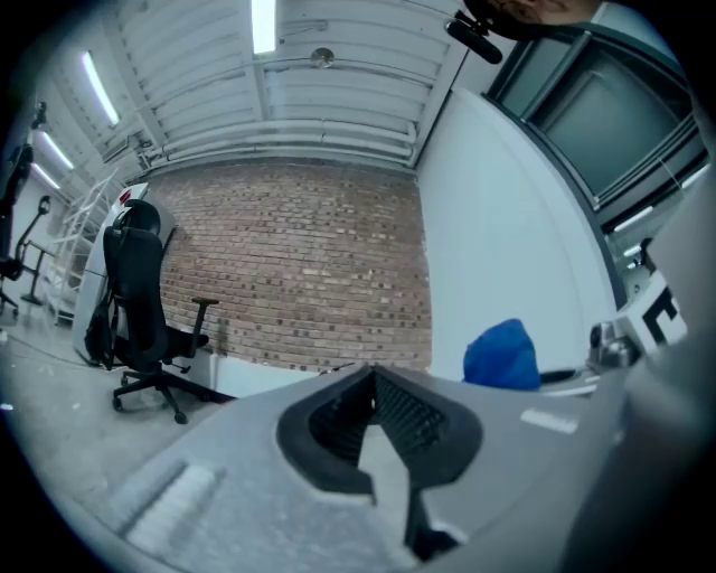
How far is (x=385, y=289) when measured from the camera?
1266 mm

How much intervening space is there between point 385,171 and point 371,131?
1.549 feet

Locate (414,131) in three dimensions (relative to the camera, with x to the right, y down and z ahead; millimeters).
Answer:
(547, -1570, 1336)

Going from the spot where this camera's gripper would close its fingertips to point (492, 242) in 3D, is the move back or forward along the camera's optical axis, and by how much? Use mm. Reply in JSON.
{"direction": "forward", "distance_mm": 657}

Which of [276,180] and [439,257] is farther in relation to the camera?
[276,180]

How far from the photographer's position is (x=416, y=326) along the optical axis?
1.217m

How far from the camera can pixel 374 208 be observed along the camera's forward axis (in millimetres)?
1476

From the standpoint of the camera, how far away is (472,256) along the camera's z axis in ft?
3.001

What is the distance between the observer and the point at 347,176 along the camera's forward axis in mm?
1557

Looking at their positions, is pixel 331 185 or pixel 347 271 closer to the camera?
pixel 347 271

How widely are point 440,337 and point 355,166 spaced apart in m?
1.864

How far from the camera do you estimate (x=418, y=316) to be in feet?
4.080

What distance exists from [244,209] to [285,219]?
43.4 centimetres

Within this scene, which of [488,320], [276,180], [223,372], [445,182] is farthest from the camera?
[276,180]

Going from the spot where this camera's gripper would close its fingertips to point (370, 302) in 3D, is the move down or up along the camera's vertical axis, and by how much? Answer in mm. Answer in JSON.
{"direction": "down", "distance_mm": 83}

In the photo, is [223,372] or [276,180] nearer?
[223,372]

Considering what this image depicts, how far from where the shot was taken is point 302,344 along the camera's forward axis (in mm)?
1060

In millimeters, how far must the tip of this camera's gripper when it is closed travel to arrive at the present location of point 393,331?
1132

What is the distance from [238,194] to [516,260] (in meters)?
2.159

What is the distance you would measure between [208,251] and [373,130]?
6.038 ft

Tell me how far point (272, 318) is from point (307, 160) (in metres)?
1.660

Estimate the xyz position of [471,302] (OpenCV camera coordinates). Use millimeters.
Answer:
(651, 110, 890)

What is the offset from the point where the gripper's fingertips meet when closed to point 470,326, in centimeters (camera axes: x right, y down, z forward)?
(62.7, 19.2, 75.6)

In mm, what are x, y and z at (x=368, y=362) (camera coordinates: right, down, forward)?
(51, 534, 1091)

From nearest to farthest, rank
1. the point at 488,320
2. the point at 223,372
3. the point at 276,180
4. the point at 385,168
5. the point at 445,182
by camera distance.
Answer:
the point at 488,320 → the point at 223,372 → the point at 445,182 → the point at 276,180 → the point at 385,168

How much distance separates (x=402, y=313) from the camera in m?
1.230

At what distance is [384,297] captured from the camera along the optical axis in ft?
4.089
